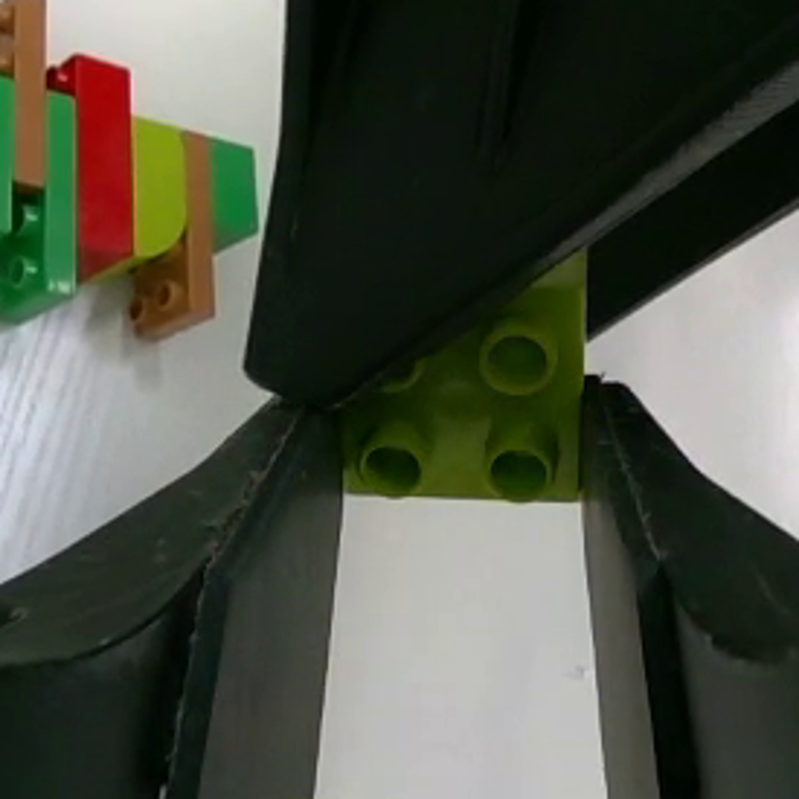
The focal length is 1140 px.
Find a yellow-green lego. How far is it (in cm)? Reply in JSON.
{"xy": [480, 422], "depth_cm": 14.2}
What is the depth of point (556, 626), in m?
0.48
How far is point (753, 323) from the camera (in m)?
0.70
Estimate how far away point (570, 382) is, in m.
0.14
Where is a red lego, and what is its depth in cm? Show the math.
Pixel: (91, 82)
Edges: (85, 57), (118, 267)
Span in pixels = sqrt((118 - 85)^2 + (267 - 57)^2) = 213 px
Real span ≈ 6.7 cm
Distance = focal length * real span / span in pixels = 1140 * 6.7 / 213 = 35.9 cm
